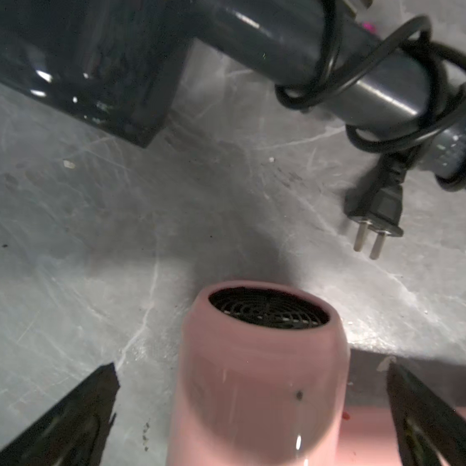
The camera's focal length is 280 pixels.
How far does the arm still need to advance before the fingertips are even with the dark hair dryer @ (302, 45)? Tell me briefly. About 0.062 meters.
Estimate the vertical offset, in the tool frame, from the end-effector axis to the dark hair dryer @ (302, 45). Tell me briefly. 0.097 meters up in the tool frame.
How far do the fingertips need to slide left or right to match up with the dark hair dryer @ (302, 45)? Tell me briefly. I'd say 0.018 meters to the right.
